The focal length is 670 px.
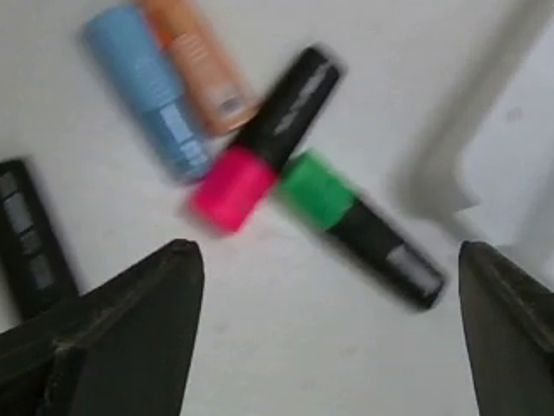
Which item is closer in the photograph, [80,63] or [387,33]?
[80,63]

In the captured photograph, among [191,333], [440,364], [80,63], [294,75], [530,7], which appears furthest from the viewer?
[530,7]

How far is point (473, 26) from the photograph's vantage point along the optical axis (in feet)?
1.276

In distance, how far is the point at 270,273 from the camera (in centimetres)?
32.5

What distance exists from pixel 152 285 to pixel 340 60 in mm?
256

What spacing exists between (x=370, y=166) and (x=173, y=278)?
0.234 meters

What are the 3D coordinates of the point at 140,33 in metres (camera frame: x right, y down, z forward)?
(-0.060, -0.078, 0.303)

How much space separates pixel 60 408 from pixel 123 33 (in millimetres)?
241

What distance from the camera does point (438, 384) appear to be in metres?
0.352

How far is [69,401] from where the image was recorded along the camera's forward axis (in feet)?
0.285

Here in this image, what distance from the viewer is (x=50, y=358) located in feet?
0.285

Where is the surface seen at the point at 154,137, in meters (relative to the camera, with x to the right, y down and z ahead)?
(-0.054, -0.032, 0.305)

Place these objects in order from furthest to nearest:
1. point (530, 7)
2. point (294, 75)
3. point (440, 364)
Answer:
point (530, 7) > point (440, 364) > point (294, 75)

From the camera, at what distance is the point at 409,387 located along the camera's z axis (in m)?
0.346

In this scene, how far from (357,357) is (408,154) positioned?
0.368 feet

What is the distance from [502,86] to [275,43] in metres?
0.125

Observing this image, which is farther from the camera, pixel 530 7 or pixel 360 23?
pixel 530 7

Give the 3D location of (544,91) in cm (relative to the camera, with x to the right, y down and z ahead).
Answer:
(16.8, -7.4, 40.2)

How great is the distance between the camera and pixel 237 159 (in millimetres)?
312

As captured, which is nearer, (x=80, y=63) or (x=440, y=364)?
(x=80, y=63)

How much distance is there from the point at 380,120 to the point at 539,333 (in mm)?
279

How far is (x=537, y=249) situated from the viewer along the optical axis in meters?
0.367

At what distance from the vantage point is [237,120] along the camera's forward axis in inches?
12.35
